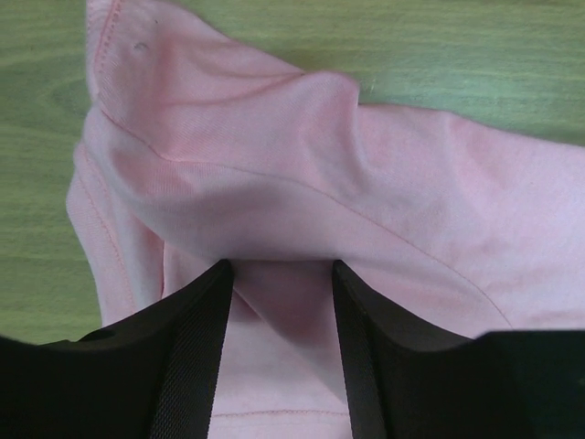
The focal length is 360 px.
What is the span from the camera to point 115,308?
0.500ft

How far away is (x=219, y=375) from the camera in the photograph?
0.167 m

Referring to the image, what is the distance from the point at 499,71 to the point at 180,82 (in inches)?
4.67

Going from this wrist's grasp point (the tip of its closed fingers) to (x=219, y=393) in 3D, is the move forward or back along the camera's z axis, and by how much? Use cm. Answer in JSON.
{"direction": "forward", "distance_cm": 2.1}

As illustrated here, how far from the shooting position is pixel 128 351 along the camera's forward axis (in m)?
0.060

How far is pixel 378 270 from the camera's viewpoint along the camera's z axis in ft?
0.492

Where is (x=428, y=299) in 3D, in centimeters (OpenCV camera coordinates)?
(5.8, 3.3, 15.5)

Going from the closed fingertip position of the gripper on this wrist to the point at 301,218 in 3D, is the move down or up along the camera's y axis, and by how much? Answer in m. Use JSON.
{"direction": "up", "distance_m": 0.021}

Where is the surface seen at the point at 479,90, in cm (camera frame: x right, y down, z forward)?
(7.1, -5.1, 13.6)

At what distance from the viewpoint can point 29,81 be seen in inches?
5.08

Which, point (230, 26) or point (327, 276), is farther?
point (327, 276)

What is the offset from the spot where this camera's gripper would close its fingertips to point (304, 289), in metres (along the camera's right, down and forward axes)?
(0.011, 0.009, 0.002)

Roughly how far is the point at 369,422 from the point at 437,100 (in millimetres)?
115

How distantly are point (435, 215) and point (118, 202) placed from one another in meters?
0.124

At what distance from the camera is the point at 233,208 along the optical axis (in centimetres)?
13.6

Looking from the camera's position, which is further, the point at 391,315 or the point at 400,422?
the point at 391,315

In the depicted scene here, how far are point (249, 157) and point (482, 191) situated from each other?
93 mm

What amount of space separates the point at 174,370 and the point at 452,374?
61 mm

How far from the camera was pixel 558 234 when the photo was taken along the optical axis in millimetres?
149

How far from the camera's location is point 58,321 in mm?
160

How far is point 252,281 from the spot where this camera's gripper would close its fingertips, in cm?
1.2

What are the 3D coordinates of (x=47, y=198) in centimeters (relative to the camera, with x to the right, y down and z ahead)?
(-9.9, -1.0, 14.2)

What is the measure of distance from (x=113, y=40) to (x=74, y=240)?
0.265ft

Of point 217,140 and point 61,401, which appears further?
point 217,140

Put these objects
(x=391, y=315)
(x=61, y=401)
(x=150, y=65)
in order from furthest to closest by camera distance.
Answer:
(x=150, y=65)
(x=391, y=315)
(x=61, y=401)

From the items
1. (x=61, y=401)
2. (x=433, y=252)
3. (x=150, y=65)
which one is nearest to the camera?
(x=61, y=401)

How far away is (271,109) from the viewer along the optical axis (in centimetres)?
12.7
